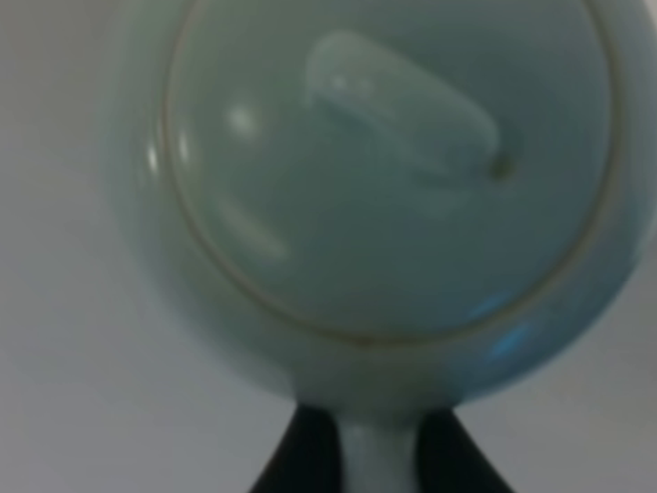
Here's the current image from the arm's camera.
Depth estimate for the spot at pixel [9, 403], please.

31.9 centimetres.

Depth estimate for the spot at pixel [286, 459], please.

10.3 centimetres.

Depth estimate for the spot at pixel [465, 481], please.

9.6 centimetres.

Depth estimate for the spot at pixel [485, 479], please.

9.7 centimetres.

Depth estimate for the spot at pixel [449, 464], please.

10.0 centimetres.

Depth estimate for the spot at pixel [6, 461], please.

32.1 centimetres.

